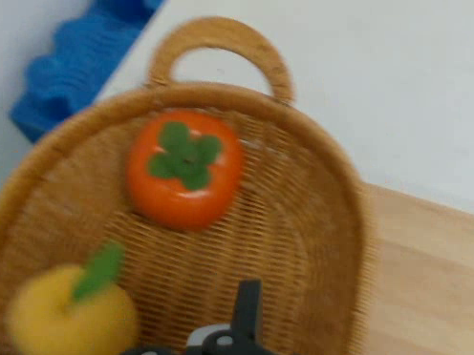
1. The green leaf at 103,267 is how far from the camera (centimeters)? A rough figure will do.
Approx. 39 cm.
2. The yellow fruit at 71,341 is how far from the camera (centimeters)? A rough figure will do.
Approx. 36 cm.
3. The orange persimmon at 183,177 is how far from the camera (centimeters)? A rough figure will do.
Approx. 41 cm.
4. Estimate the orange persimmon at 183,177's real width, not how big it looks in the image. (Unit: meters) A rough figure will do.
Approx. 0.08 m.
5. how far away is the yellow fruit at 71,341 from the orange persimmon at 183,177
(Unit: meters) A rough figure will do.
Approx. 0.13 m.
